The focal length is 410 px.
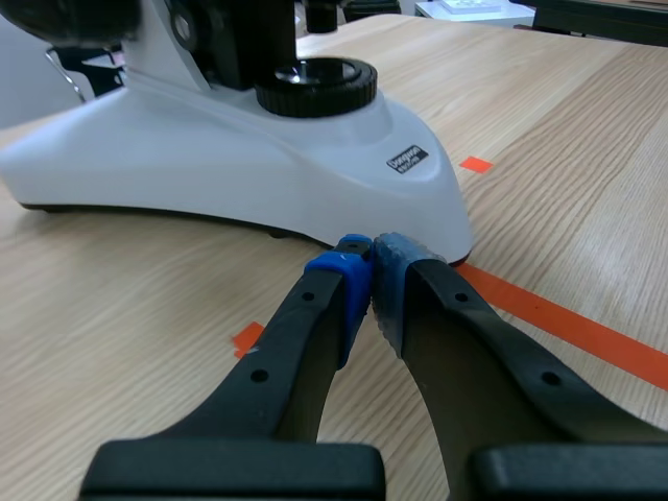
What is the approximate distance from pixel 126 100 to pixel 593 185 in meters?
0.32

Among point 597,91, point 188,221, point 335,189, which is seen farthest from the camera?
point 597,91

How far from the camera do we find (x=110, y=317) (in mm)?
204

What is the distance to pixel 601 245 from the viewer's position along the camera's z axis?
0.760 ft

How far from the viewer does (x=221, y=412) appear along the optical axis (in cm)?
6.2

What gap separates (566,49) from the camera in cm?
52.3

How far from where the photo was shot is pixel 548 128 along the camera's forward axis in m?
0.35

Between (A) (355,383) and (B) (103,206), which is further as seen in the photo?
(B) (103,206)

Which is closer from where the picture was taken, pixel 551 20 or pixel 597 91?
pixel 597 91

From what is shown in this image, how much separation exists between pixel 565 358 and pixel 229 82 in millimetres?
222

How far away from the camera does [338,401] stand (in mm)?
165

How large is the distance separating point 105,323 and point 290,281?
0.09 meters

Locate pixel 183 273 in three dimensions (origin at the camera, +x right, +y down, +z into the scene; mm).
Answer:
(-85, 9, 226)

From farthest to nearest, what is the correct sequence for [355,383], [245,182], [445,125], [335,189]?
[445,125], [245,182], [335,189], [355,383]

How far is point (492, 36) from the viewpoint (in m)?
0.59

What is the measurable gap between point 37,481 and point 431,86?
446mm

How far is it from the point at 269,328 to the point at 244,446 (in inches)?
1.46

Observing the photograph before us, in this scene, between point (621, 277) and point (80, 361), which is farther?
point (621, 277)

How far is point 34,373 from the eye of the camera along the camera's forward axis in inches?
7.11

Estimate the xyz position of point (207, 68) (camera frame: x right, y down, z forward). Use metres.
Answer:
(-0.075, -0.110, 0.236)

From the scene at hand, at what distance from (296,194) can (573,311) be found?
14.6 cm

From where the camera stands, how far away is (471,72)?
18.36 inches

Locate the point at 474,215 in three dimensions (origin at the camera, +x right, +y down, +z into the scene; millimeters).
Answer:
(86, -27, 258)
